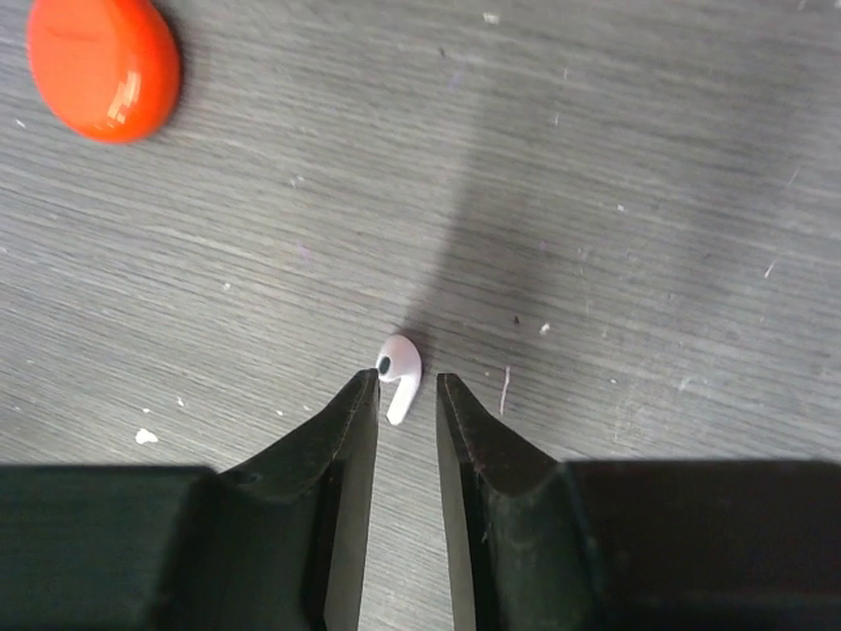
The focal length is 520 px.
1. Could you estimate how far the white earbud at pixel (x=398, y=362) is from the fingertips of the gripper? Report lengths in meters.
0.020
